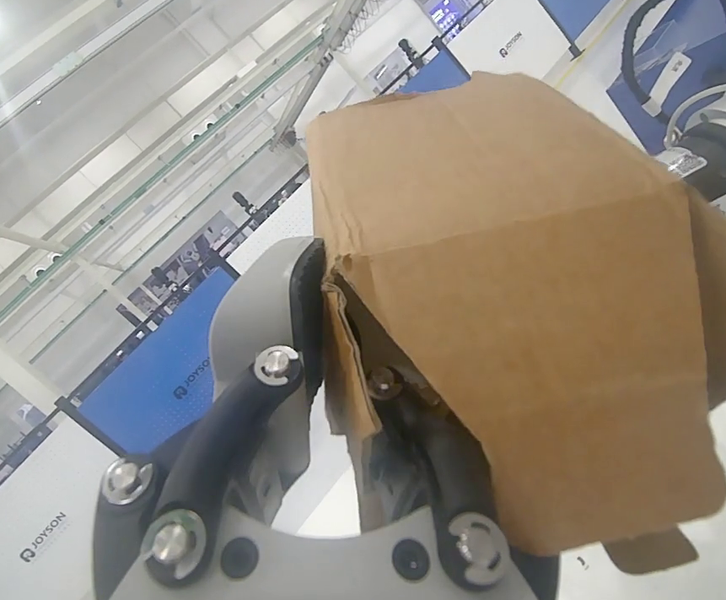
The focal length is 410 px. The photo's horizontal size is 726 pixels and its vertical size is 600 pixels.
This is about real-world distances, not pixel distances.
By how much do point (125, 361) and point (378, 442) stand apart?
3.27 meters

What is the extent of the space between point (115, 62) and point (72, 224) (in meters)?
2.10

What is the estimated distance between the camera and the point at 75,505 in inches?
104.75

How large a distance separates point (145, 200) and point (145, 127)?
3.137 ft

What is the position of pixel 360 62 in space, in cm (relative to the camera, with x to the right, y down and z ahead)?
(-2.5, -320.6, 525.3)

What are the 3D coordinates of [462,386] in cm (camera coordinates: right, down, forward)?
(2.0, 1.7, 8.3)

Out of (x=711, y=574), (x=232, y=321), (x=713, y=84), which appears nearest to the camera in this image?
(x=232, y=321)

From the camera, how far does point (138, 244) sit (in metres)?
5.14

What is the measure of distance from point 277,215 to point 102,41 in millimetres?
2379

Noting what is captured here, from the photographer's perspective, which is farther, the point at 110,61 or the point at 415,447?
the point at 110,61

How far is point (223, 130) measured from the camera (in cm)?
530.6

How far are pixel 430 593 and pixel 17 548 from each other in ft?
12.51

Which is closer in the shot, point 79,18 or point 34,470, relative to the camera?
point 34,470

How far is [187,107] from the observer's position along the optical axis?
5.12 meters

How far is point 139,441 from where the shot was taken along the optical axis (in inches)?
114.11

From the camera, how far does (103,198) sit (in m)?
4.98

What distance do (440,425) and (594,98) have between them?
3.77 meters

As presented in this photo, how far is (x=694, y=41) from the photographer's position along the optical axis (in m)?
0.54

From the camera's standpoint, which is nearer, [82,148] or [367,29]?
[82,148]

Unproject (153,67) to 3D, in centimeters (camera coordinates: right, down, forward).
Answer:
(-254.8, -283.3, 451.3)

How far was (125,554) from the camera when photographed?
62mm

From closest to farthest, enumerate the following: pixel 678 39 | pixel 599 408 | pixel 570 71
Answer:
pixel 599 408 < pixel 678 39 < pixel 570 71

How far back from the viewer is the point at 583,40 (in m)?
4.16
